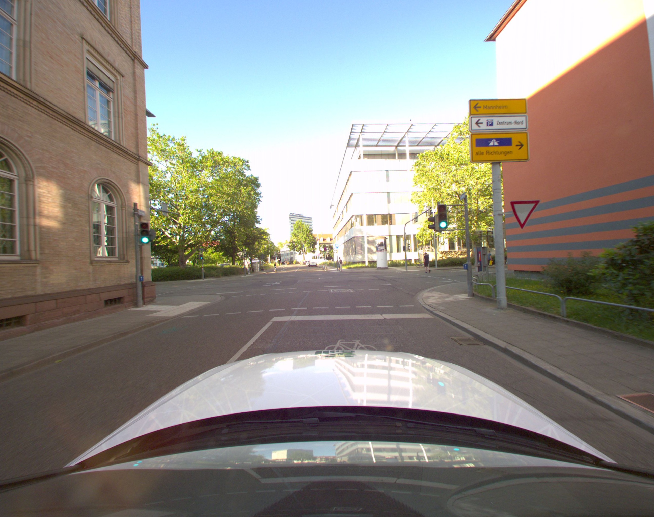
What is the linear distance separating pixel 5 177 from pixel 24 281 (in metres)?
2.49

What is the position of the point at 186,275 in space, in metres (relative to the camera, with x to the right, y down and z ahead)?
(-16.60, 2.11, 27.92)

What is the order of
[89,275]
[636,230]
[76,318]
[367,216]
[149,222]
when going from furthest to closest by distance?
[367,216]
[149,222]
[89,275]
[76,318]
[636,230]

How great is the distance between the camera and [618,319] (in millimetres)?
4315

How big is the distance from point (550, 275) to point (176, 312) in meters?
11.8

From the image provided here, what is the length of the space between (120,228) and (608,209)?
664 inches

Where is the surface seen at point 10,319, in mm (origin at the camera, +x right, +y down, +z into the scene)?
(-7477, 1439, 5699)

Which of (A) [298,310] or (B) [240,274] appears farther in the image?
(B) [240,274]

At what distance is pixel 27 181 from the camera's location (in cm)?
619

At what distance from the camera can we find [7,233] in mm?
6035

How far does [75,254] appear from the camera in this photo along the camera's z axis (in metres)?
7.23

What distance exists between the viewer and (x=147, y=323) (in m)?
6.79

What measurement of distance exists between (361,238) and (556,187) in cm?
3304

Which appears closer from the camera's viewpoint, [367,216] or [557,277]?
[557,277]

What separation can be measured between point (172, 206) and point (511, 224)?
95.4 feet

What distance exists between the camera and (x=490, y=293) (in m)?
7.69

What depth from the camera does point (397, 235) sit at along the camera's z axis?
4526cm

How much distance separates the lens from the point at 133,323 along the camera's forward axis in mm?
6830

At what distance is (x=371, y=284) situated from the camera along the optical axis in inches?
550

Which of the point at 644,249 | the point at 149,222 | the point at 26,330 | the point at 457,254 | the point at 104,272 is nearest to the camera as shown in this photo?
the point at 644,249

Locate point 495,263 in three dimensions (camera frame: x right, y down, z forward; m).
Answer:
(4.32, 0.18, 6.43)

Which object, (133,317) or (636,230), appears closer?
(636,230)

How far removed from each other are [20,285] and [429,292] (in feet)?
41.0
